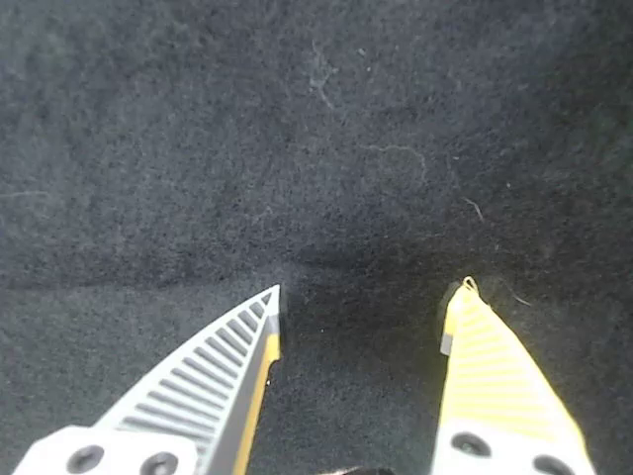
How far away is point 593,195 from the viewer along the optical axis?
0.115 metres

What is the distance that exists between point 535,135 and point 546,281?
40 mm

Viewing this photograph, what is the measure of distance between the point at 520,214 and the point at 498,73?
3.6cm

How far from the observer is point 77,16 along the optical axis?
111mm

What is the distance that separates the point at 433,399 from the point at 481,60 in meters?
0.096

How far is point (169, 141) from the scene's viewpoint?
4.69 inches

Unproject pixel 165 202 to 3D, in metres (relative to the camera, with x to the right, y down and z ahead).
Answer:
(-0.039, -0.008, 0.125)

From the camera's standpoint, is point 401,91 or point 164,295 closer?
point 401,91

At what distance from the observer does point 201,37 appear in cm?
11.0

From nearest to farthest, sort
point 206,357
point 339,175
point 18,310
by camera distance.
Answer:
1. point 206,357
2. point 339,175
3. point 18,310

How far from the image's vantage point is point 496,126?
0.112 m

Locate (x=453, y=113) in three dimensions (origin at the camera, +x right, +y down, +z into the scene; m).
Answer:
(0.036, -0.029, 0.111)

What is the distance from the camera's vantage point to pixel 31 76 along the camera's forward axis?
0.116m

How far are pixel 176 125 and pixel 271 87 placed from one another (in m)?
0.027

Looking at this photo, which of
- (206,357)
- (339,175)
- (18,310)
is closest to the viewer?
(206,357)

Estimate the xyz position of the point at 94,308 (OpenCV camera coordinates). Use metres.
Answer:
(-0.064, 0.023, 0.138)

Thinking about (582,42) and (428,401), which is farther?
(428,401)

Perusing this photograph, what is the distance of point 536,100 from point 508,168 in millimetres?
17

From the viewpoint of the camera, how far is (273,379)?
0.458ft

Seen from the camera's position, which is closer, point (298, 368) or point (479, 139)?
point (479, 139)

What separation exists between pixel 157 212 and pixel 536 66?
10.3 centimetres

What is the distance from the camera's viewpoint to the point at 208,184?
0.401 feet

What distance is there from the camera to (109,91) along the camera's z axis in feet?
0.381
